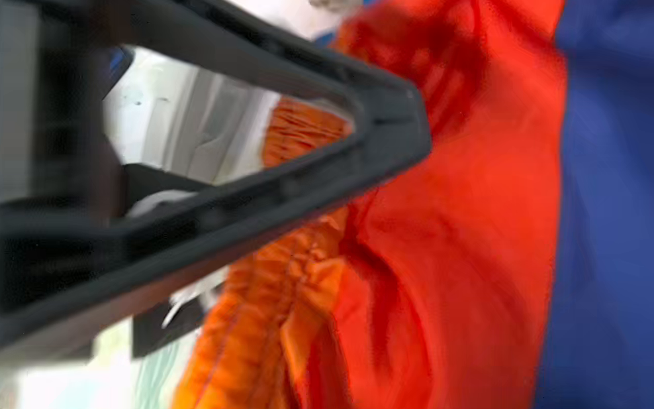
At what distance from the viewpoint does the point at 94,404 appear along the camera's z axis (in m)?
0.233

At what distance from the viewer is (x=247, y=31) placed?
0.096 metres

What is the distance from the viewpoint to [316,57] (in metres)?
0.103

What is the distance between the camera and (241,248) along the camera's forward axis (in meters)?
0.088

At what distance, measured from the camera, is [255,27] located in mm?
93

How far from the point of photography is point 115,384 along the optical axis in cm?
23.2

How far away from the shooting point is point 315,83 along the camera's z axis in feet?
0.347
